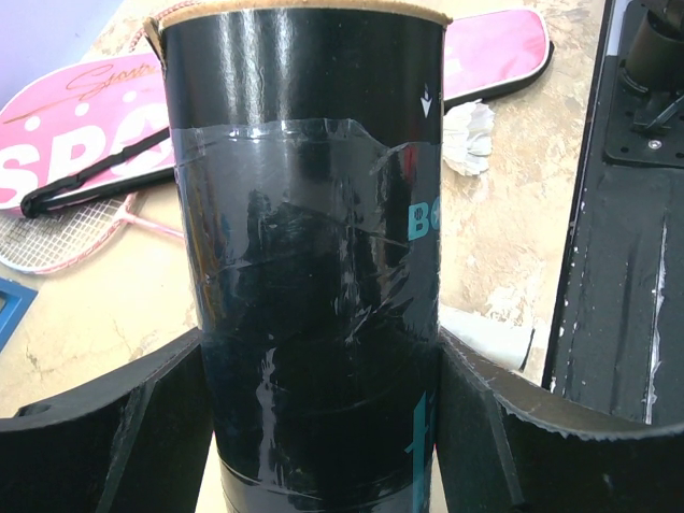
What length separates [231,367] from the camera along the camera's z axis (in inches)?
3.74

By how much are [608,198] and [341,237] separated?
35.2 cm

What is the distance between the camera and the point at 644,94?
367mm

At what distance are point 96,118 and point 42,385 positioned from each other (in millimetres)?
316

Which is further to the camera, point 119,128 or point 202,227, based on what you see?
point 119,128

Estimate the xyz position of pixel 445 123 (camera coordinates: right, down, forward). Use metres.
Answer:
(0.092, -0.118, 0.369)

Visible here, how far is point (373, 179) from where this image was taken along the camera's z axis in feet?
0.269

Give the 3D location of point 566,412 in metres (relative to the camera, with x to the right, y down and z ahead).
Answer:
(0.039, 0.027, 0.072)

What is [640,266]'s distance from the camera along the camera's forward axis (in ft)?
1.045

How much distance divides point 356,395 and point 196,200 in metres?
0.054

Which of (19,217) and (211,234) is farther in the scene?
(19,217)

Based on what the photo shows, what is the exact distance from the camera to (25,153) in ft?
1.723

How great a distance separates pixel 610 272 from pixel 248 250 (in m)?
0.332

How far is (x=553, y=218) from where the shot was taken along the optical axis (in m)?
0.358

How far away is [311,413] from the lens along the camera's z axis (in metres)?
0.093

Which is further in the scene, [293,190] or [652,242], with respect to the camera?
[652,242]

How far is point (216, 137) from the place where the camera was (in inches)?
3.13

